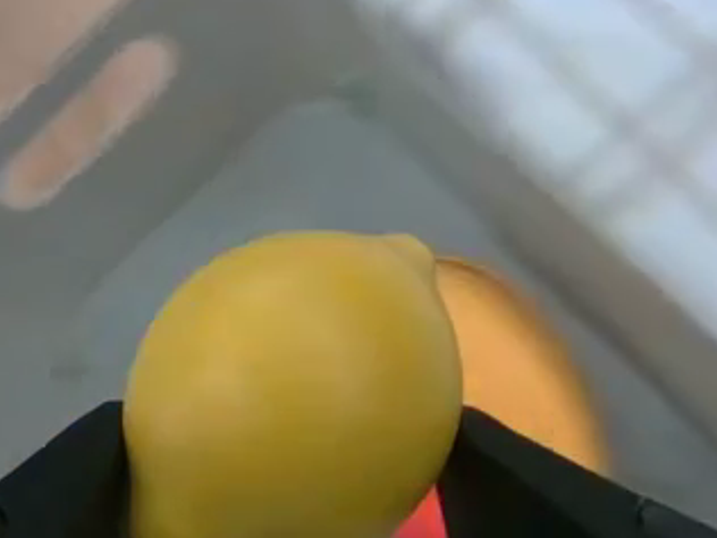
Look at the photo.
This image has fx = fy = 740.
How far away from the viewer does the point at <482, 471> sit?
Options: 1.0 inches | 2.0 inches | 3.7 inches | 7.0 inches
3.7 inches
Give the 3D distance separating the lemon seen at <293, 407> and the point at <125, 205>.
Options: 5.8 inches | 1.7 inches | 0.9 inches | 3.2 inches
5.8 inches
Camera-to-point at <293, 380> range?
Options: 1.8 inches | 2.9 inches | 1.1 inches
2.9 inches
